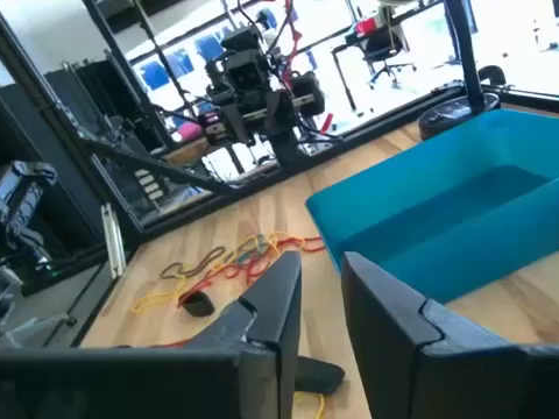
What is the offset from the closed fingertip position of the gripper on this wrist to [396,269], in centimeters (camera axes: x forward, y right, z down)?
(16.7, 7.2, 2.6)

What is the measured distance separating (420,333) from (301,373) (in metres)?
0.245

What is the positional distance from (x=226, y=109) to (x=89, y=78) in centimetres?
267.0

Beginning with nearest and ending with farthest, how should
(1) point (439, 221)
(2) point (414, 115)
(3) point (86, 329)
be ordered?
(1) point (439, 221) < (3) point (86, 329) < (2) point (414, 115)

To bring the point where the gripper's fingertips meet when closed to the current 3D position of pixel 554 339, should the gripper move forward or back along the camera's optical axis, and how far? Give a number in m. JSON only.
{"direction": "forward", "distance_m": 0.128}

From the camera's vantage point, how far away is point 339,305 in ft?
1.178

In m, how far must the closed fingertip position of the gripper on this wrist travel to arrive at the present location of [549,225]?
0.257

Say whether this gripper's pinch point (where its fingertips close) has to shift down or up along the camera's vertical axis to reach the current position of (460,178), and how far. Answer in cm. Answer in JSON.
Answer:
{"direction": "up", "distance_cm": 5.6}

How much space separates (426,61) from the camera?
3.763 meters

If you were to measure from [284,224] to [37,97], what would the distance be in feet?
1.647

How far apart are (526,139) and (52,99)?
74.7 cm

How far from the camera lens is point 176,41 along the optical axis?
12.166 feet

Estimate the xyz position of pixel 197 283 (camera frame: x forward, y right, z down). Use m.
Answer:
(0.530, -0.113, 0.102)

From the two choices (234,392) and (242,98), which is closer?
(234,392)

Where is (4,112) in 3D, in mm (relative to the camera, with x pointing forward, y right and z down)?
(2560, -1830, -647)

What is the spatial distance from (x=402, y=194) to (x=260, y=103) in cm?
25.7

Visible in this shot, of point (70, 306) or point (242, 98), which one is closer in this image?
point (242, 98)

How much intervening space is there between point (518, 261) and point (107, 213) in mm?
674

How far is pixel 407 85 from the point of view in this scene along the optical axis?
357.9 centimetres

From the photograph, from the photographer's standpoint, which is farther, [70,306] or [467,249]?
[70,306]

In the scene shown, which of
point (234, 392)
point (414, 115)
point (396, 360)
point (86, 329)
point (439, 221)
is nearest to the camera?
point (234, 392)

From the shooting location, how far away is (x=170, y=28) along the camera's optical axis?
377.4cm

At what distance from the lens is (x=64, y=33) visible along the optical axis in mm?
3466

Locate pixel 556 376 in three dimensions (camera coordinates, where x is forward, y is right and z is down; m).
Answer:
(0.034, 0.026, 0.016)

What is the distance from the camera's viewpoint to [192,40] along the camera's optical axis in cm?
368.7

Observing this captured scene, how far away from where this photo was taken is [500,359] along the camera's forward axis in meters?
0.041

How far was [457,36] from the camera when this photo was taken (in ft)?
1.851
